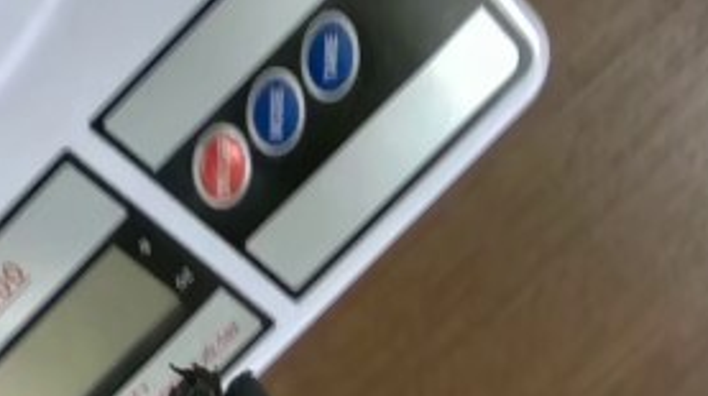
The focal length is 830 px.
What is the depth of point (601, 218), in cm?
18.8
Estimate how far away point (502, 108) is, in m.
0.164
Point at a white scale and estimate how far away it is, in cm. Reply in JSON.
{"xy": [226, 52], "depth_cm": 15.1}
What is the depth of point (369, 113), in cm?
15.9
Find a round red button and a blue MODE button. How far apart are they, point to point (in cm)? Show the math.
Round red button: pixel (221, 149), depth ≈ 15.6 cm
Blue MODE button: pixel (277, 93), depth ≈ 15.5 cm
Gap across the image ≈ 1.5 cm
Depth gap = 15.6 - 15.5 = 0.1 cm
Total distance = sqrt(gap across the image^2 + depth gap^2) = sqrt(1.5^2 + 0.1^2) = 1.5 cm
